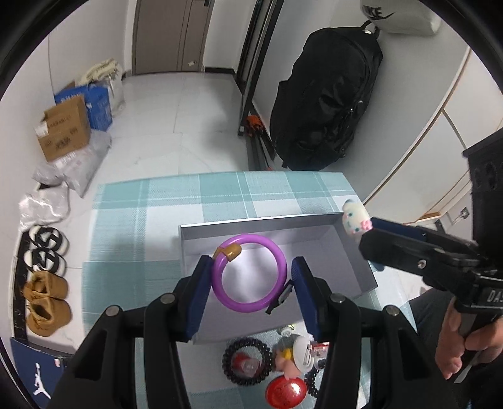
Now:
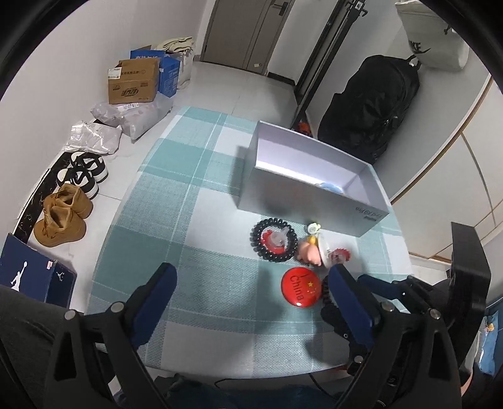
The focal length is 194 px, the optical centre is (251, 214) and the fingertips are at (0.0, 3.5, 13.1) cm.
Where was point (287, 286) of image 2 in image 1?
[272, 398]
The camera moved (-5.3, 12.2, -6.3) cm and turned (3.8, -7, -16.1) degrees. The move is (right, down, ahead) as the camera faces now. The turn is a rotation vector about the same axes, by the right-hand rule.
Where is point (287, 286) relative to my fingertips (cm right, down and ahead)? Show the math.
Same point in image 1: (272, 398)
Lens distortion: too large to triangulate
Depth by eye: about 17.6 cm
Right of the camera: about 3.5 cm
Down from the camera: about 6.9 cm
Offset = (right, down, depth) - fingertips = (3.5, 6.9, 17.6) - (0.0, 3.5, 13.1) = (3.5, 3.4, 4.5) cm
Between the fingers? no
